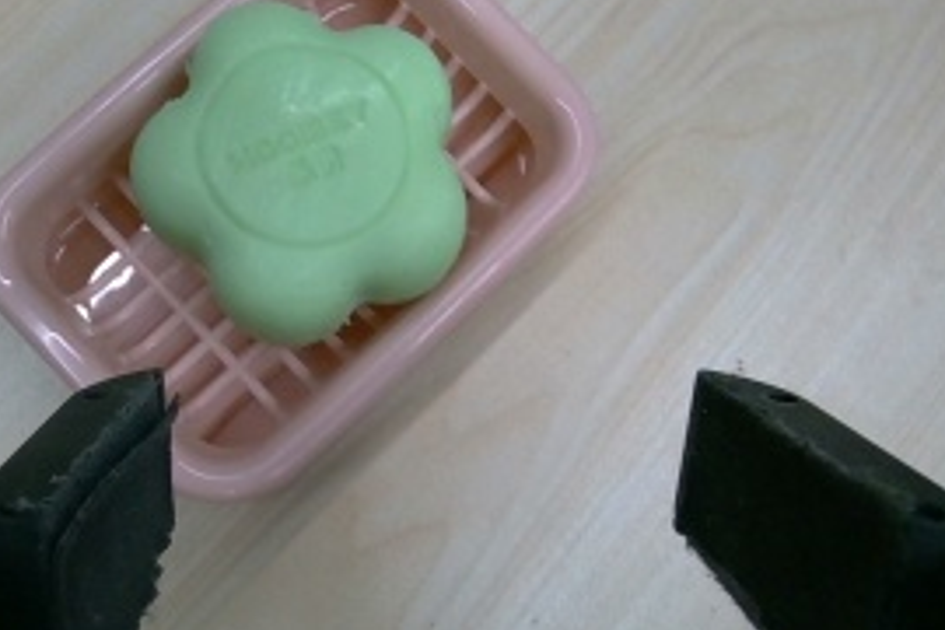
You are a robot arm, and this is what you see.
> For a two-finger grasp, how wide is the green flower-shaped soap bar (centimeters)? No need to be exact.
Best guess: 6 centimetres.
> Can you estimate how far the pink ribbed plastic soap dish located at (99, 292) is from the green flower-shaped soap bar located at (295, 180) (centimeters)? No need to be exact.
Around 6 centimetres, point to point.
